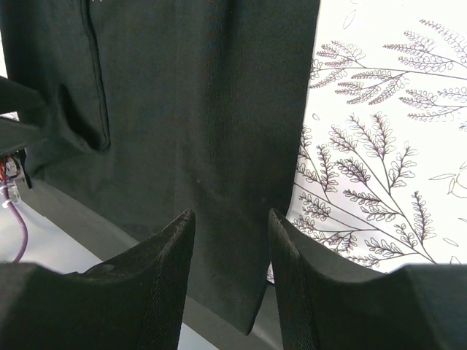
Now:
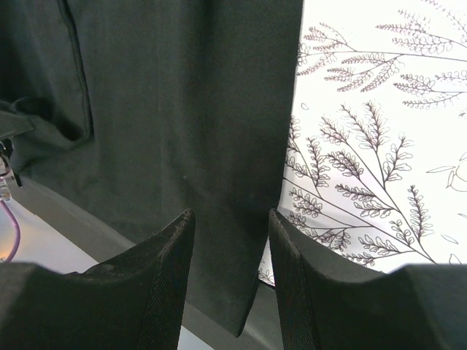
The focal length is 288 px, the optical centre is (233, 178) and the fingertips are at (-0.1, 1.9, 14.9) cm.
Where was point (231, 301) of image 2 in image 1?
[242, 300]
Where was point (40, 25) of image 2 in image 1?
[62, 36]
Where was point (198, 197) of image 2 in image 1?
[211, 200]
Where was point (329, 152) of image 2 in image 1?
[338, 160]
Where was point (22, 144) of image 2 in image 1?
[36, 146]
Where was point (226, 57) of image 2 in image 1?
[243, 70]
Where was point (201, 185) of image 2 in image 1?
[214, 189]
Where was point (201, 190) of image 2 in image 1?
[213, 194]
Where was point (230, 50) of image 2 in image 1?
[246, 64]
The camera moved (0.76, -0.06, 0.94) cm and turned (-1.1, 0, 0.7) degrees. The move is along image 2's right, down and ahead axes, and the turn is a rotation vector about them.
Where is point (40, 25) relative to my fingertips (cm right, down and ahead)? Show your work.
Same point in image 1: (62, 36)
Lens distortion: small
Corrected for the turn = (62, 36) rotated by (1.1, 0, -0.7) degrees = (59, 31)
Parallax in x = 59 - 40 = 19 px
Pixels from centre = 59 - 233 = -174 px
Depth = (focal length · move right - pixels from centre · move ahead) / parallax = (288 · 0.76 - (-174) · 0.94) / 19 = (218.88 - (-163.56)) / 19 = 382.44 / 19 = 20.1 cm
Right of the camera ≈ -13.7 cm
Down from the camera ≈ -10.8 cm
From the fingertips = (right, down, depth) - fingertips = (-13.7, -10.8, 20.1) - (-0.1, 1.9, 14.9) = (-13.6, -12.7, 5.2) cm
Between the fingers? no
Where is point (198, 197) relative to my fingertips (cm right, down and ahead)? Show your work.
Same point in image 1: (211, 200)
Lens distortion: small
Corrected for the turn = (211, 200) rotated by (1.1, 0, -0.7) degrees = (211, 195)
Parallax in x = 211 - 198 = 13 px
Pixels from centre = 211 - 233 = -22 px
Depth = (focal length · move right - pixels from centre · move ahead) / parallax = (288 · 0.76 - (-22) · 0.94) / 13 = (218.88 - (-20.68)) / 13 = 239.56 / 13 = 18.4 cm
Right of the camera = (x - centre x) · depth / focal length = (198 - 233) · 18.4 / 288 = -2.2 cm
Down from the camera = (y - centre y) · depth / focal length = (197 - 178) · 18.4 / 288 = 1.2 cm
From the fingertips = (right, down, depth) - fingertips = (-2.2, 1.2, 18.4) - (-0.1, 1.9, 14.9) = (-2.1, -0.7, 3.5) cm
Between the fingers? no
